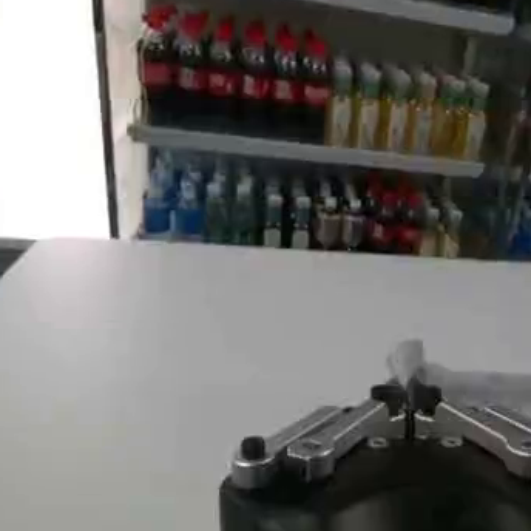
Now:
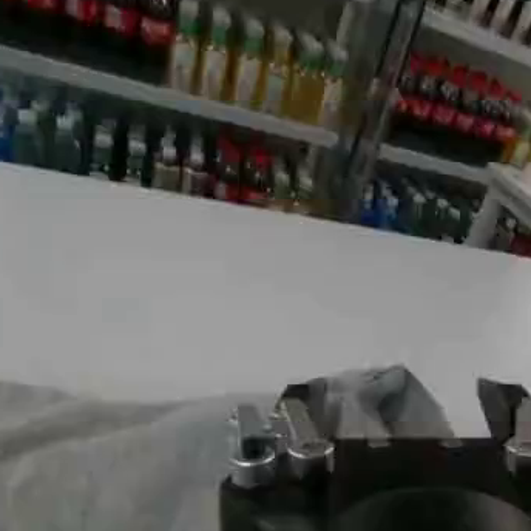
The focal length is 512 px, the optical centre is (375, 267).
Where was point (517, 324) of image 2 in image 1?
out of view
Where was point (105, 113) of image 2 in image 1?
[273, 175]
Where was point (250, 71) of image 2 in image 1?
[400, 118]
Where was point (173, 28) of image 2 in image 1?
[331, 91]
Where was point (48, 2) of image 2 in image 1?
[230, 88]
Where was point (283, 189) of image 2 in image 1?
[433, 223]
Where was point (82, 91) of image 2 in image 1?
[249, 158]
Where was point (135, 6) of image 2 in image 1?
[299, 78]
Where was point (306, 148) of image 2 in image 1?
[447, 180]
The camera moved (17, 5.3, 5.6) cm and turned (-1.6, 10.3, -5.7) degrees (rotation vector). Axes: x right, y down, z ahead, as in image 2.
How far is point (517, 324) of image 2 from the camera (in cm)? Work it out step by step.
In image 1: out of view, so can't triangulate
Estimated depth ≈ 55.5 cm
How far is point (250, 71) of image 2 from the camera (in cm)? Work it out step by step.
In image 1: (400, 118)
Lens distortion: small
Corrected for the turn = (400, 118) rotated by (1.6, -10.3, 5.7) degrees = (323, 100)
Parallax in x = 323 - 250 = 73 px
Pixels from centre = 323 - 375 = -52 px
Depth = (focal length * move right - pixels from centre * move ahead) / parallax = (512 * 17 - (-52) * 5.6) / 73 = (8704 - (-291.2)) / 73 = 8995.2 / 73 = 123.2 cm
